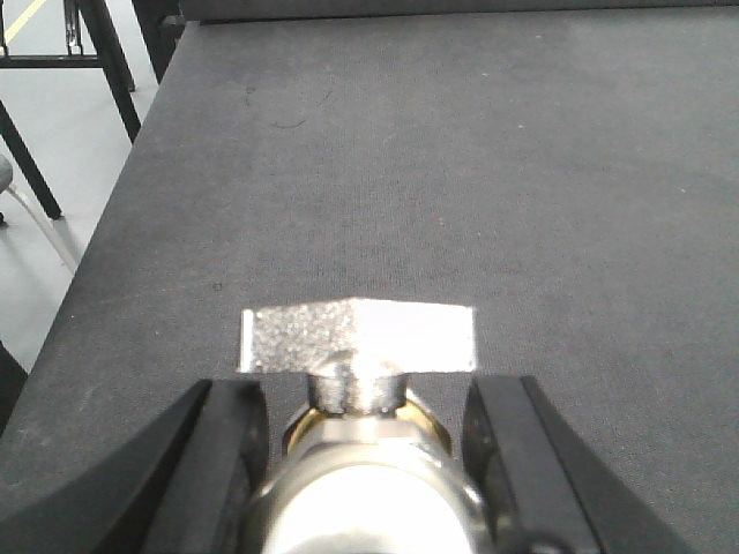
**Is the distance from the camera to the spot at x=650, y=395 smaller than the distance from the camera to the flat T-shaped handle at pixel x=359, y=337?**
nope

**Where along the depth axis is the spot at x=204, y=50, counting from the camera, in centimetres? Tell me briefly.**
Depth: 81.6 centimetres.

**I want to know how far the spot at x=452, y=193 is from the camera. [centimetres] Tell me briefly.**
Maybe 56.7 centimetres.

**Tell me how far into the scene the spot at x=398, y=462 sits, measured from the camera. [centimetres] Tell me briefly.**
That's 9.6 centimetres.

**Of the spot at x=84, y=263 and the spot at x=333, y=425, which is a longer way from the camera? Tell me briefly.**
The spot at x=84, y=263 lies farther out.

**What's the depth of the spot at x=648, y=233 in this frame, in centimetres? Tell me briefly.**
The depth is 50.9 centimetres.

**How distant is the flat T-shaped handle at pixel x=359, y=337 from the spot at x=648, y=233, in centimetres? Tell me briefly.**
Around 48.0 centimetres, point to point.

